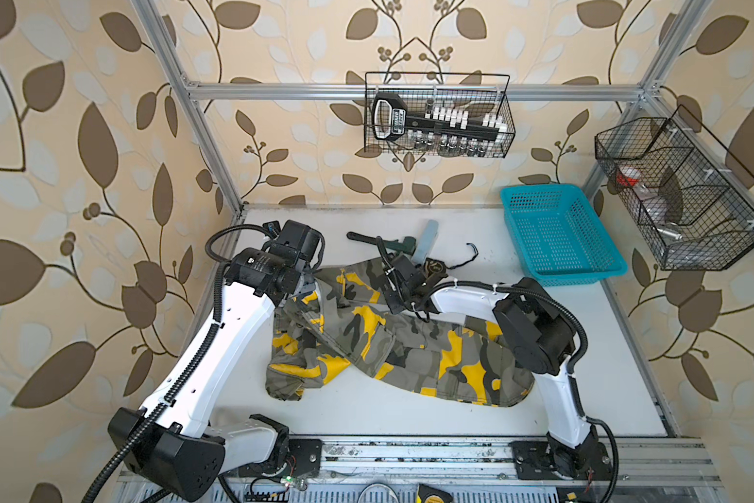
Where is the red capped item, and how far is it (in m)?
(629, 176), 0.821 m
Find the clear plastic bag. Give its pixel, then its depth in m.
(660, 212), 0.814 m
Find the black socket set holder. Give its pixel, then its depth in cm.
(392, 116), 85.9 cm
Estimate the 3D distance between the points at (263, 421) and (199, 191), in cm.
69.6
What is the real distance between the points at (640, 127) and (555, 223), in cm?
35.6
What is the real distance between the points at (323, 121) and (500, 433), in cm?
90.7
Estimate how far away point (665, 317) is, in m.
0.889
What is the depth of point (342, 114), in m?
0.999
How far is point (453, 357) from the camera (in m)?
0.880
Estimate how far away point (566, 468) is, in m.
0.659
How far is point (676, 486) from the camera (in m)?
0.763
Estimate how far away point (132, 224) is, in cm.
76.7
